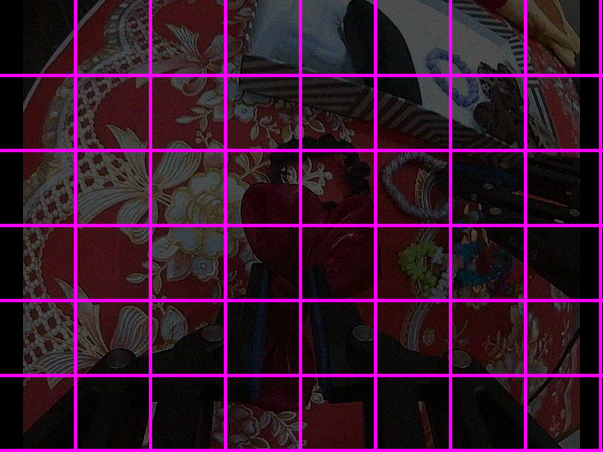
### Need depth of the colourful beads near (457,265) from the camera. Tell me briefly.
About 19.7 cm from the camera.

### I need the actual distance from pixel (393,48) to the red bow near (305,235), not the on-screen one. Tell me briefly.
I get 15.7 cm.

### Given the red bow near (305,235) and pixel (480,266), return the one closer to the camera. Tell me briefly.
The nearer one is the red bow near (305,235).

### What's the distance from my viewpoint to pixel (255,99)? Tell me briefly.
Depth: 19.9 cm.

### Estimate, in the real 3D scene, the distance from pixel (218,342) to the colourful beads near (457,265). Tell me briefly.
They're about 17.7 cm apart.

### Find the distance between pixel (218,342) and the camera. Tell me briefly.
It's roughly 7.5 cm from the lens.

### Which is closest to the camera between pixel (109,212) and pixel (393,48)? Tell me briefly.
Pixel (109,212) is nearer the lens.

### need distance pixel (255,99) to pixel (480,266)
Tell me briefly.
Roughly 20.1 cm in a straight line.

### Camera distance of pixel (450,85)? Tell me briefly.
Roughly 24.6 cm from the viewpoint.

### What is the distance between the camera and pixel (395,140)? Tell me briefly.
I'd say 22.2 cm.

